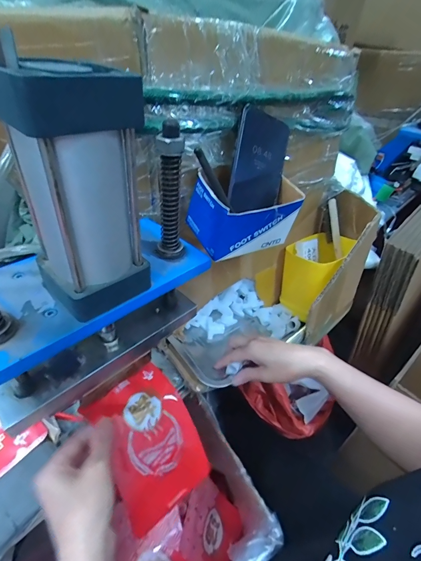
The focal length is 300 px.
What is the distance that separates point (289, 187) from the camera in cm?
38.7

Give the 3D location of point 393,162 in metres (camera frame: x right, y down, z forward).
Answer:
(0.828, -0.534, 1.342)

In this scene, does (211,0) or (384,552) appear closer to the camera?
(384,552)

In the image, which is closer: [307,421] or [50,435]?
[50,435]

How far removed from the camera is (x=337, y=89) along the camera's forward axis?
46.0 centimetres

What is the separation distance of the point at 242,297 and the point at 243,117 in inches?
12.88

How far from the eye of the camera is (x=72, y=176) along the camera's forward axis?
19.0 centimetres

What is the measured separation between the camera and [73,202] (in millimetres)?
200

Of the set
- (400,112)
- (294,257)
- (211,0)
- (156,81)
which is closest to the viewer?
(156,81)

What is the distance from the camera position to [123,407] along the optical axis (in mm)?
365

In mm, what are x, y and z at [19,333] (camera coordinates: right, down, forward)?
(-150, 42, 232)

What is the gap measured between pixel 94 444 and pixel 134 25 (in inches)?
16.22

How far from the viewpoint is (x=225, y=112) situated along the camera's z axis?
35.4 cm

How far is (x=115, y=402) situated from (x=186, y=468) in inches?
4.82

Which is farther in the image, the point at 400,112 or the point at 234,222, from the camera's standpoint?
the point at 400,112

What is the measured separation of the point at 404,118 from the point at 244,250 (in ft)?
4.18

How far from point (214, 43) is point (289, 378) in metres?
0.41

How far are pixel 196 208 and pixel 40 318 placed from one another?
212mm

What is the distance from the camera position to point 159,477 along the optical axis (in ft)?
1.12

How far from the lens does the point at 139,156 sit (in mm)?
348

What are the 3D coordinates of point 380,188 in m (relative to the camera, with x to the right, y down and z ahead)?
(0.625, -0.338, 1.089)

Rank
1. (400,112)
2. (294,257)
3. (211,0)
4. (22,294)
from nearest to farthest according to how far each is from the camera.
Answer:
(22,294)
(211,0)
(294,257)
(400,112)

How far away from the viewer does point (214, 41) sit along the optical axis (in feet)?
1.04
